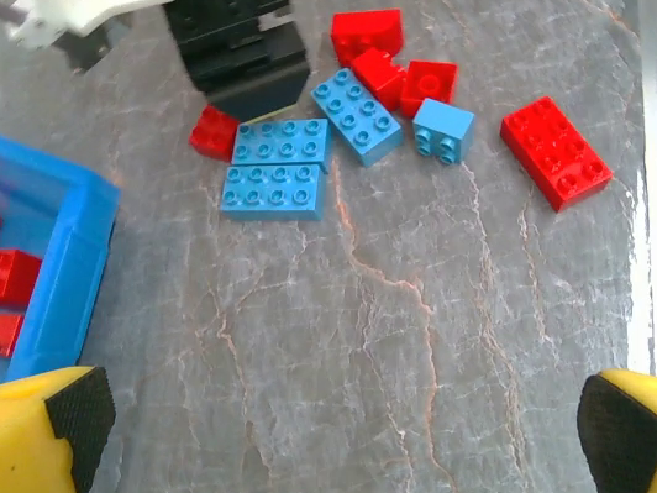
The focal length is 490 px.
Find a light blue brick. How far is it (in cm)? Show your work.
Location: (358, 116)
Endpoints: (339, 130), (377, 101)
Span in pixels = √((377 - 339)² + (130 - 101)²) = 48 px
Real span ≈ 3.1 cm
Depth = focal length × real span / span in pixels = 490 × 3.1 / 48 = 31.6 cm
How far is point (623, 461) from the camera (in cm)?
8.2
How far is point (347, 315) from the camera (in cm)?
28.9
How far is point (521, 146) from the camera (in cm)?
28.9
